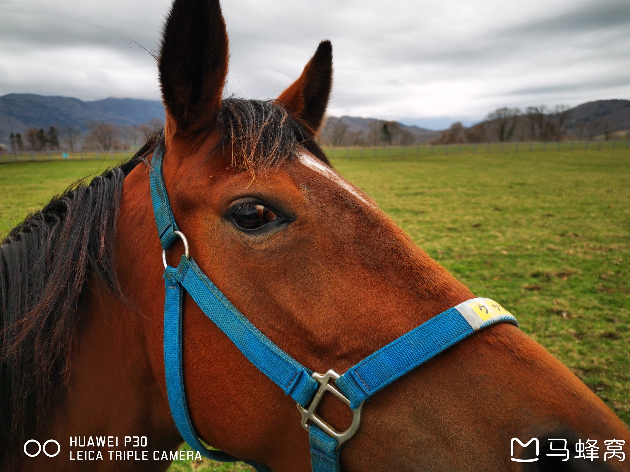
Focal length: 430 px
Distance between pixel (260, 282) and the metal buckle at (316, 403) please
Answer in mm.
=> 132 mm
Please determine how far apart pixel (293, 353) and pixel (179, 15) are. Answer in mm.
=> 377 mm
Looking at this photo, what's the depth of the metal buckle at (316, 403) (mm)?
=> 429 mm
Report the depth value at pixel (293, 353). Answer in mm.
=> 443 mm
